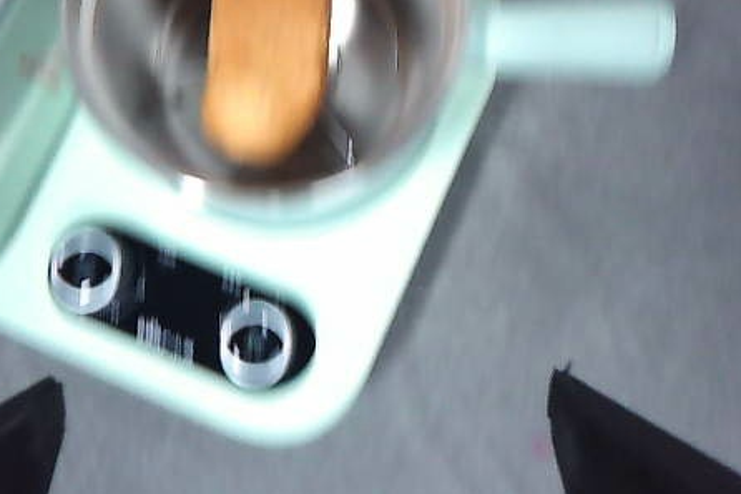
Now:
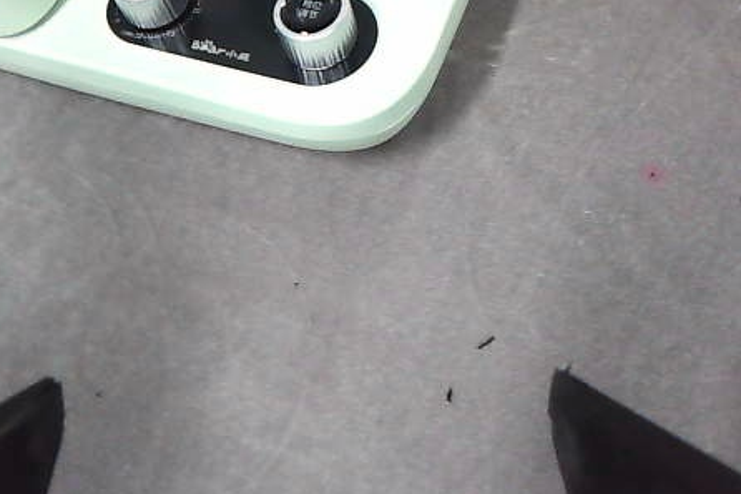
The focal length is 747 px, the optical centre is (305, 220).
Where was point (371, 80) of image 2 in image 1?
[308, 398]
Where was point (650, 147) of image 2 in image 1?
[541, 423]
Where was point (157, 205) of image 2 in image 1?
[100, 426]
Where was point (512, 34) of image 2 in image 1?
[438, 285]
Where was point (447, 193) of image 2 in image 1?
[367, 447]
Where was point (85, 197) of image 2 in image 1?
hidden
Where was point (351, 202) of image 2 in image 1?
[281, 444]
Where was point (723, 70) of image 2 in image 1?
[613, 353]
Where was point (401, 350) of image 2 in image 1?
out of view
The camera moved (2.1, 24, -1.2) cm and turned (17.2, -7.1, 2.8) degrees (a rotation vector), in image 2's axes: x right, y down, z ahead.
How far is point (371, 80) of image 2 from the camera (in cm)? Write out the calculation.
In image 1: (308, 398)
Lens distortion: small
Corrected for the turn = (308, 398) rotated by (-17.2, 7.1, -2.8) degrees = (424, 662)
Parallax in y = 662 - 80 = 582 px
Pixels from centre = 662 - 220 = 442 px
Depth = (focal length * move down - pixels from centre * move ahead) / parallax = (747 * 24 - 442 * (-1.2)) / 582 = (17928 - (-530.4)) / 582 = 18458.4 / 582 = 31.7 cm
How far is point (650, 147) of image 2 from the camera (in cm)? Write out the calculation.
In image 1: (541, 423)
Lens distortion: small
Corrected for the turn = (541, 423) rotated by (-17.2, 7.1, -2.8) degrees = (710, 697)
Parallax in y = 697 - 147 = 550 px
Pixels from centre = 697 - 220 = 477 px
Depth = (focal length * move down - pixels from centre * move ahead) / parallax = (747 * 24 - 477 * (-1.2)) / 550 = (17928 - (-572.4)) / 550 = 18500.4 / 550 = 33.6 cm
